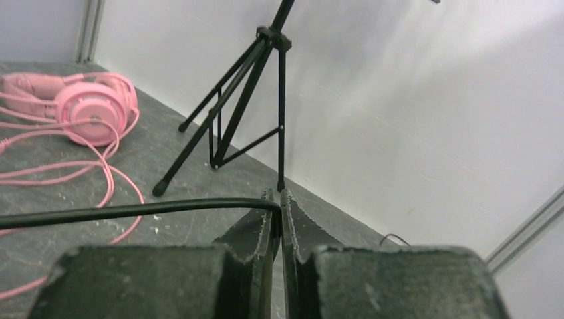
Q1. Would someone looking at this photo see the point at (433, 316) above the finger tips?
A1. No.

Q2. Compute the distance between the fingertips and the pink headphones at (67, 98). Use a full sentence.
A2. The pink headphones at (67, 98) lie roughly 442 mm from the fingertips.

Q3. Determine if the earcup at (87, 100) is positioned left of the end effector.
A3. Yes.

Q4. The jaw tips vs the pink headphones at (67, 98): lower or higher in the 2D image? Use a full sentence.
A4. In the 2D image, the jaw tips appear lower than the pink headphones at (67, 98).

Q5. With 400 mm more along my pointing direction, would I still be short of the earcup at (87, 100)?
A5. No.

